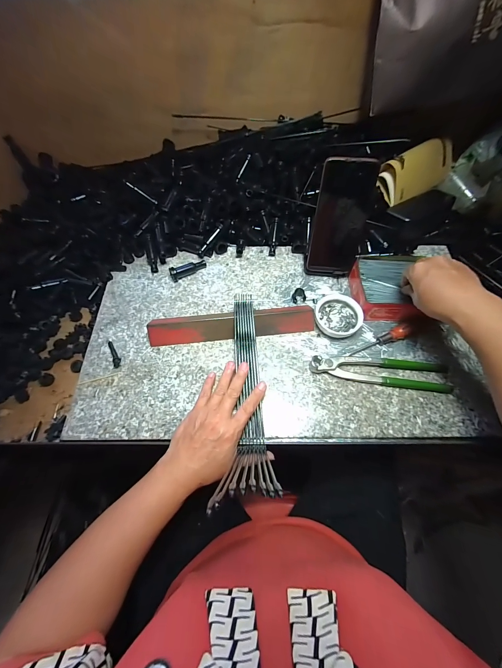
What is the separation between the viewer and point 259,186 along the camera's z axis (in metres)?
0.510

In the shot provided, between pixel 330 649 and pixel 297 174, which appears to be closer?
pixel 330 649

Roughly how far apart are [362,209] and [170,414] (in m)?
0.443

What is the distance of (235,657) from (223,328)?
34.0 centimetres

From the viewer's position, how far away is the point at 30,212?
22.32 inches

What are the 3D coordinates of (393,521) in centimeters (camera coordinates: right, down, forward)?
(24.3, 32.1, 45.9)

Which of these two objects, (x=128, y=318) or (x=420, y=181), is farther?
(x=420, y=181)

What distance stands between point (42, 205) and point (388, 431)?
0.784 meters

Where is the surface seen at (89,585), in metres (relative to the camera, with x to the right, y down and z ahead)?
(-0.159, 0.247, 0.265)

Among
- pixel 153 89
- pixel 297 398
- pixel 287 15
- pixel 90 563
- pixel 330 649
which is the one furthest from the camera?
pixel 153 89

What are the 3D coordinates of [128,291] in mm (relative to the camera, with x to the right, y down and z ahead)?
(-218, -75, 481)

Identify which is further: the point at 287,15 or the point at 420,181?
the point at 420,181

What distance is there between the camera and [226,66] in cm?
48.5

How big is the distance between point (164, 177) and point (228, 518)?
26.12 inches

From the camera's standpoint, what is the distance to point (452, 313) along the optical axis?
31.7 centimetres

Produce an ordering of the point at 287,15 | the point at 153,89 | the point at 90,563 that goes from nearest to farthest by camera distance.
the point at 90,563, the point at 287,15, the point at 153,89

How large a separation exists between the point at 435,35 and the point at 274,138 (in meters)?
0.261

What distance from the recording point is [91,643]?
9.53 inches

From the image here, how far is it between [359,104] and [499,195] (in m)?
0.320

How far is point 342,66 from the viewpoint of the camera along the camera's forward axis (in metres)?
0.477

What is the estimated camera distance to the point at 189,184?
1.725 ft

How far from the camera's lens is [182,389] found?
15.55 inches

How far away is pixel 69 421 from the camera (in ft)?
1.230
